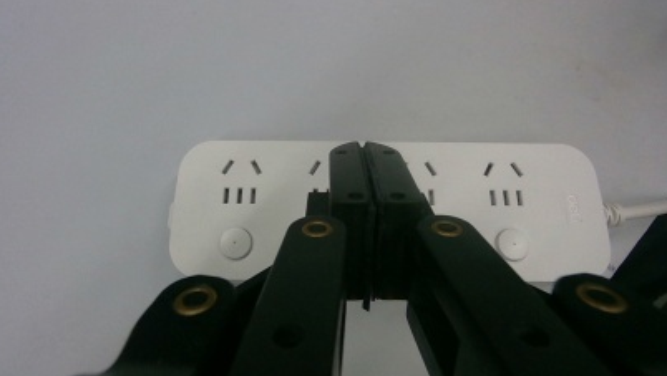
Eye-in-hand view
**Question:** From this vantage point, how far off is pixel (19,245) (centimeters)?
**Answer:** 19.6 centimeters.

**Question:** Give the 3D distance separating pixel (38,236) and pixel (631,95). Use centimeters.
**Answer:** 35.7 centimeters.

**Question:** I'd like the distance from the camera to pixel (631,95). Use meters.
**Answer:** 0.219 meters.

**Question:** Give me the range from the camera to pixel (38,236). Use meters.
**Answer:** 0.198 meters.

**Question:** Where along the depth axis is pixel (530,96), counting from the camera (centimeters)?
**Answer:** 21.9 centimeters.

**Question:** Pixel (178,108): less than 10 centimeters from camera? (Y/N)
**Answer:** N.

